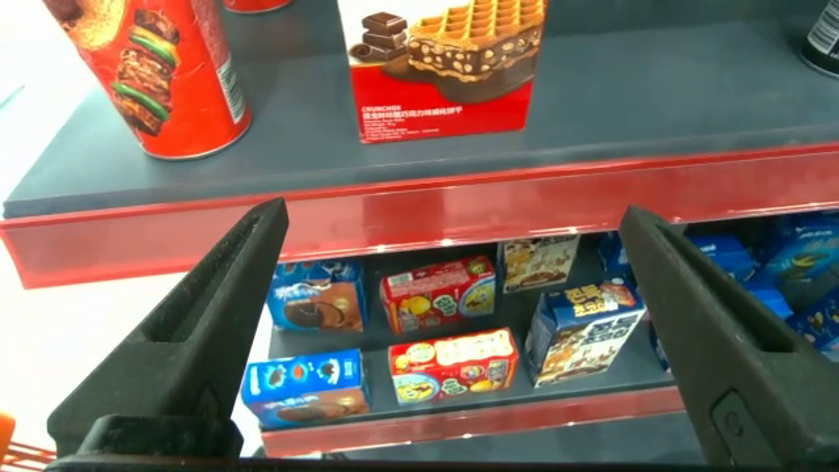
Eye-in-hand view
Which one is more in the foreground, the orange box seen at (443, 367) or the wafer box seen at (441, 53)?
the wafer box

